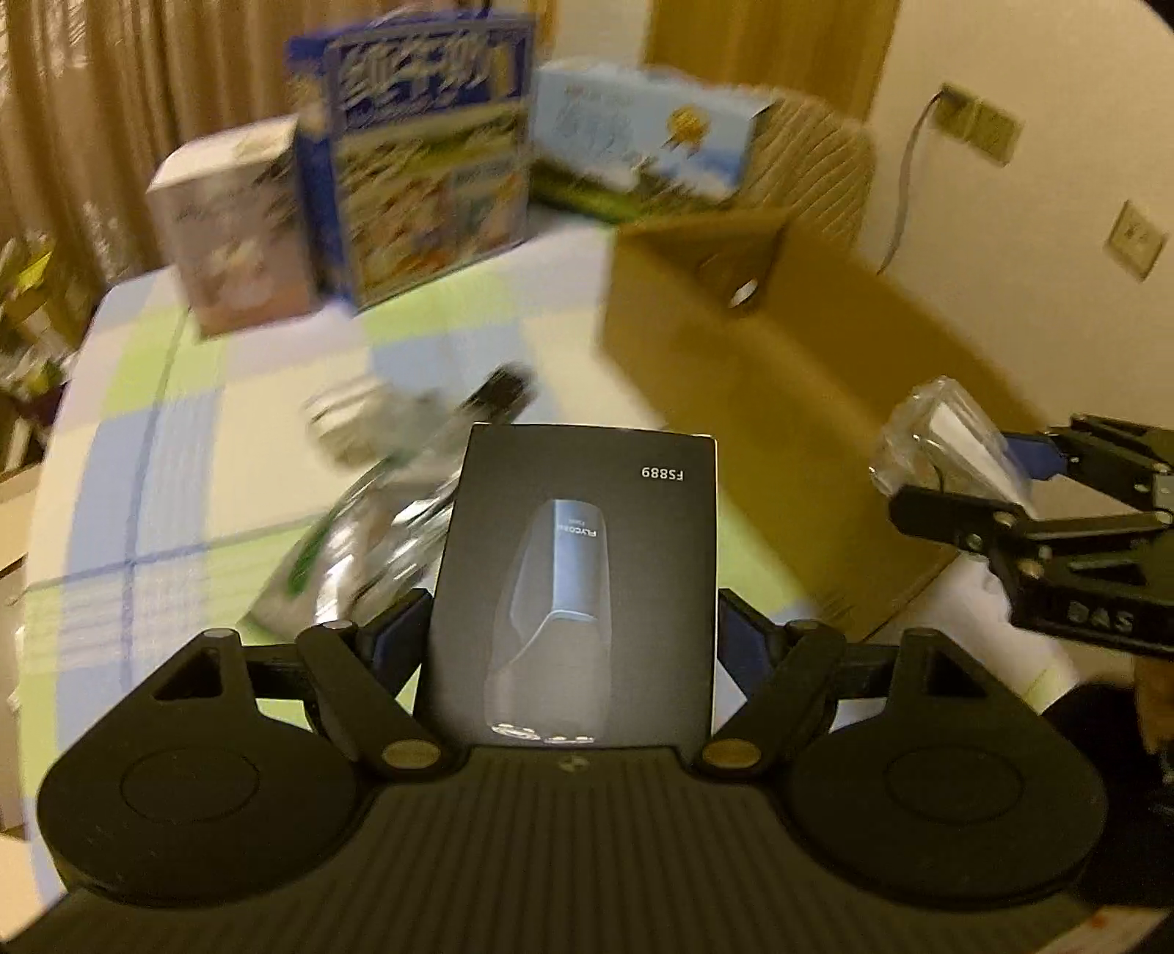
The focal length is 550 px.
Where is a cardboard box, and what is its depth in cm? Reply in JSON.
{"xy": [572, 630], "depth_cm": 12.0}
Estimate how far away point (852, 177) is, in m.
0.800
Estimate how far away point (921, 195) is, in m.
0.743
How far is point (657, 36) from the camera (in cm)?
56.8
